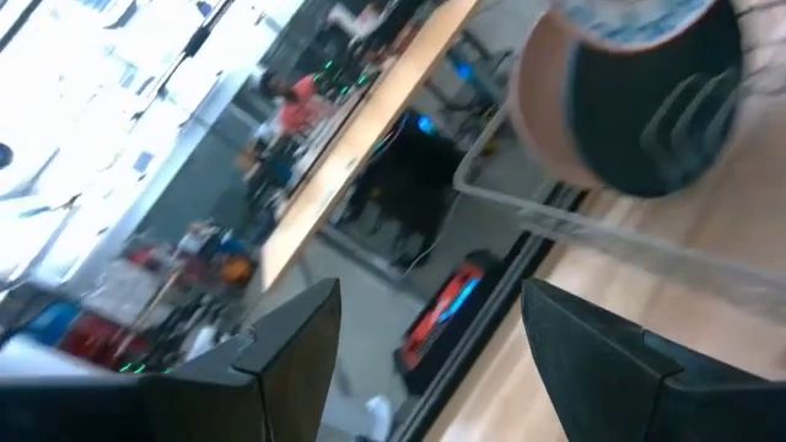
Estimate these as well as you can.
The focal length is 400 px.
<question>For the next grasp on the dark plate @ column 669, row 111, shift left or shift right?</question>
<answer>Right.</answer>
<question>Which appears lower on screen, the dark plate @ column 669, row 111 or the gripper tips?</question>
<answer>The gripper tips.</answer>
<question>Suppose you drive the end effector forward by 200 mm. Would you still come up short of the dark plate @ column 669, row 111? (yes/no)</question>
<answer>Yes.</answer>
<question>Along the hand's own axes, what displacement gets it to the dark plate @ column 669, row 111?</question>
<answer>Right 233 mm / up 31 mm / forward 269 mm.</answer>
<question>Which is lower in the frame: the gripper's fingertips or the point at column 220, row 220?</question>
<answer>The gripper's fingertips.</answer>
